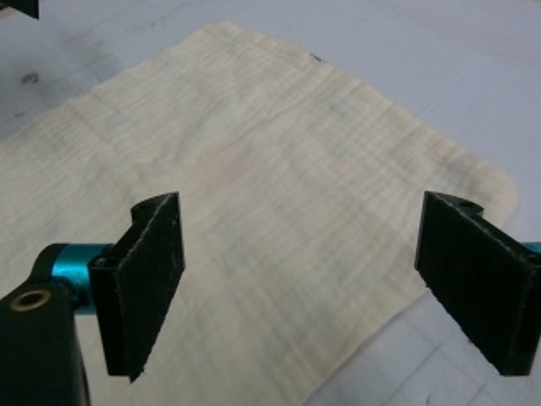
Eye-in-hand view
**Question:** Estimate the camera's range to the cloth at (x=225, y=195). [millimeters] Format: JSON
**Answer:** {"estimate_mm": 216}

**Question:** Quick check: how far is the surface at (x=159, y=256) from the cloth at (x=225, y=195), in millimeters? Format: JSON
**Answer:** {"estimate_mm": 131}

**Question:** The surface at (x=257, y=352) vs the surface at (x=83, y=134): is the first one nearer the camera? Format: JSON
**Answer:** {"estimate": true}

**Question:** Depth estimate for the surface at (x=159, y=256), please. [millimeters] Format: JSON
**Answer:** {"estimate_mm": 86}

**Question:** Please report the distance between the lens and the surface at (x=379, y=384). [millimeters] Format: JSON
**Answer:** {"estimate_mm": 146}

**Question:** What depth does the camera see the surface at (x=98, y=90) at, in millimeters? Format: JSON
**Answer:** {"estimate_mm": 305}

